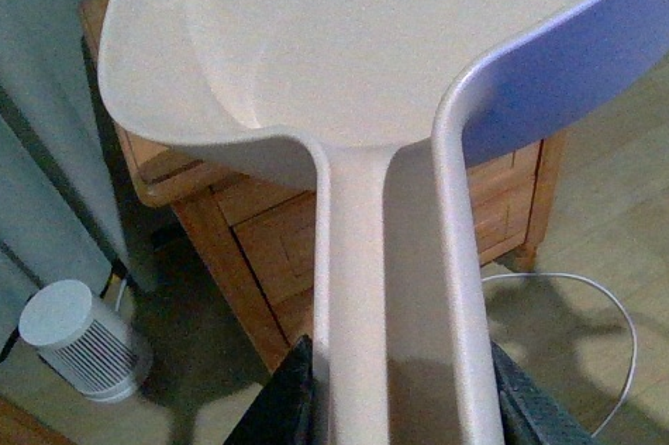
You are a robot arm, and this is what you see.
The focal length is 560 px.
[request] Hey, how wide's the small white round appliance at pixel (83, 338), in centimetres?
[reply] roughly 11.4cm
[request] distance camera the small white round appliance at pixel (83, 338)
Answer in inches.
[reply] The camera is 30.5in from the small white round appliance at pixel (83, 338).
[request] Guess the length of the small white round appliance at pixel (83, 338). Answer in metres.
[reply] Looks like 0.206m.
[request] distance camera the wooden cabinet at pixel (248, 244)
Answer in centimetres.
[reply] Around 55.7cm.
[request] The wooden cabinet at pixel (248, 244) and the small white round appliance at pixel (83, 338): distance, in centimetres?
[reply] 36.8cm or so.
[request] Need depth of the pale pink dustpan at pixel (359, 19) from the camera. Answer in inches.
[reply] Looks like 8.9in.
